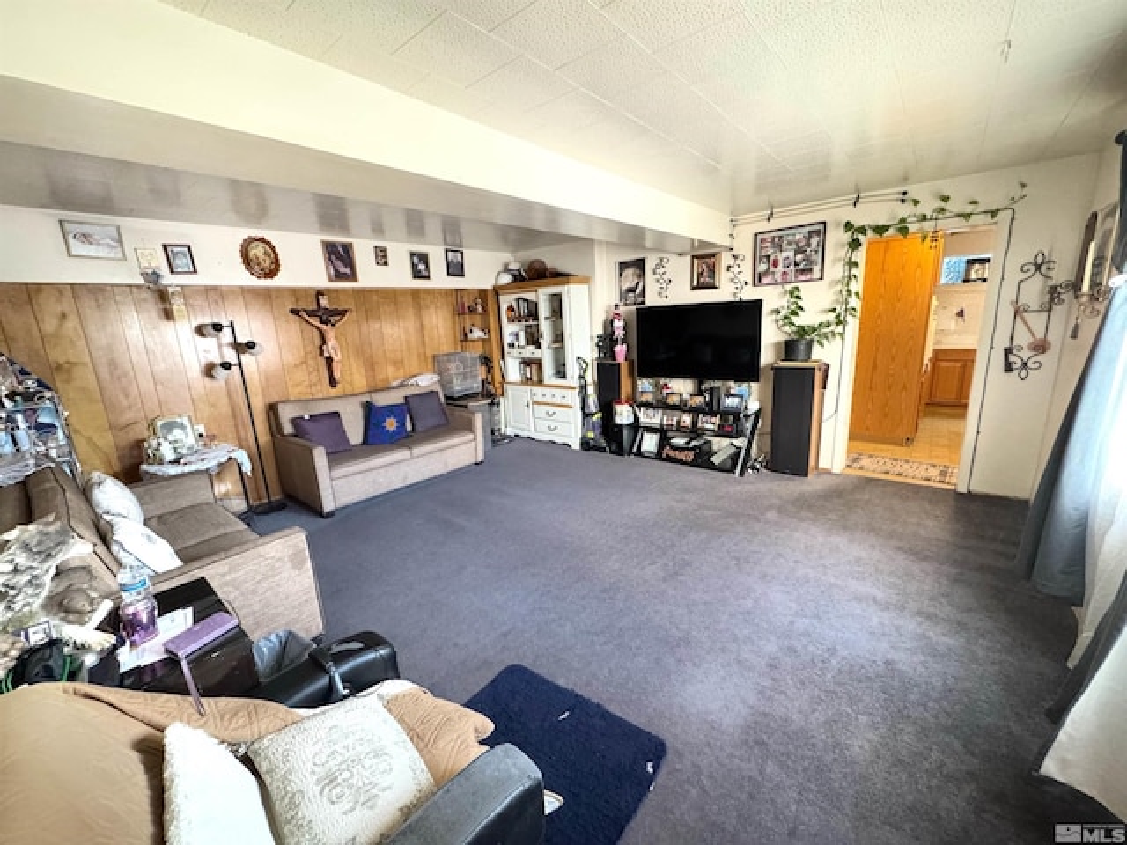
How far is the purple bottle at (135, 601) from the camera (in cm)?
132.2
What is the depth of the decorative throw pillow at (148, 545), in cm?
177.3
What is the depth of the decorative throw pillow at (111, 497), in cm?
213.9
